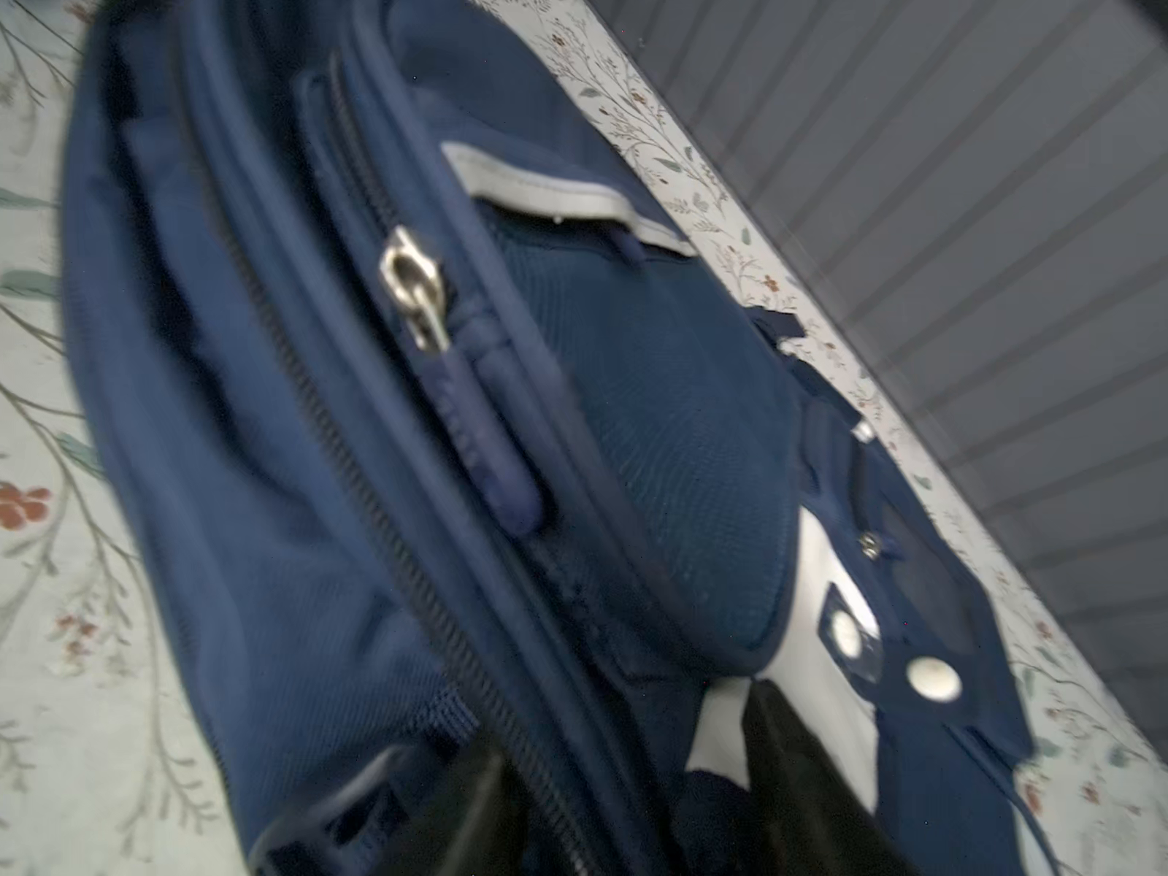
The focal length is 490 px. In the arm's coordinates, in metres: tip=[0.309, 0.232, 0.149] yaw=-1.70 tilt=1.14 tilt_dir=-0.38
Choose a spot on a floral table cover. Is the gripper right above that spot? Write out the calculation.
Floral table cover: pixel (92, 774)
Going straight down, the gripper lands at: (469, 751)
Error right in the image ≈ -0.110 m
Error up in the image ≈ -0.008 m
Image right, in the arm's axes = (cos(yaw), sin(yaw)) = (cos(-1.70), sin(-1.70)) = (-0.129, -0.992)
Image up, in the arm's axes = (-sin(yaw), cos(yaw)) = (0.992, -0.129)
Move = error right · image right + error up · image up = -0.110 · (-0.129, -0.992) + (-0.008) · (0.992, -0.129) = (0.006, 0.110) m
Goal = tip + move = (0.309, 0.232) + (0.006, 0.110) = (0.315, 0.342) m
Distance to move = √(0.006² + 0.110²) = 0.110 m
Lined up (within 0.02 m)? 0.110 ≥ 0.02, so no
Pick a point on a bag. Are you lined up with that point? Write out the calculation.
Bag: pixel (496, 500)
Going straight down, the gripper lands at: (469, 751)
Error right in the image ≈ -0.037 m (measured in the arm's xy plane; from this camera angle, the point appears right of the landing spot)
Error up in the image ≈ 0.024 m
Image right, in the arm's axes = (cos(yaw), sin(yaw)) = (cos(-1.70), sin(-1.70)) = (-0.129, -0.992)
Image up, in the arm's axes = (-sin(yaw), cos(yaw)) = (0.992, -0.129)
Move = error right · image right + error up · image up = -0.037 · (-0.129, -0.992) + 0.024 · (0.992, -0.129) = (0.029, 0.034) m
Goal = tip + move = (0.309, 0.232) + (0.029, 0.034) = (0.338, 0.266) m
Distance to move = √(0.029² + 0.034²) = 0.045 m
Lined up (within 0.02 m)? 0.045 ≥ 0.02, so no
